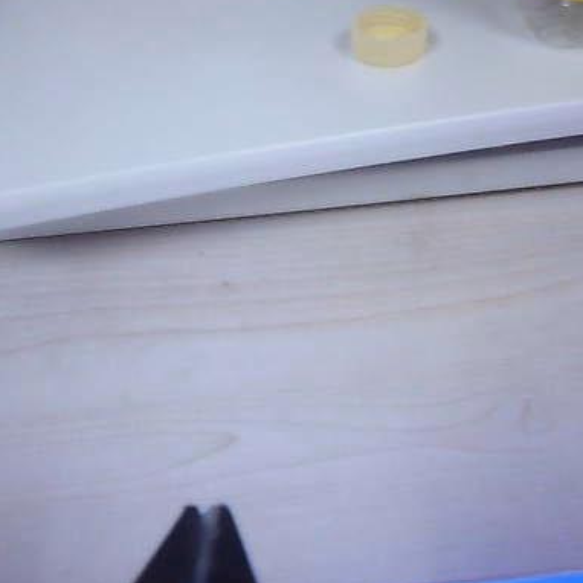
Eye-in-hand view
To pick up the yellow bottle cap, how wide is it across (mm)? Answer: 35mm
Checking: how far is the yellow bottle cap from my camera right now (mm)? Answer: 300mm
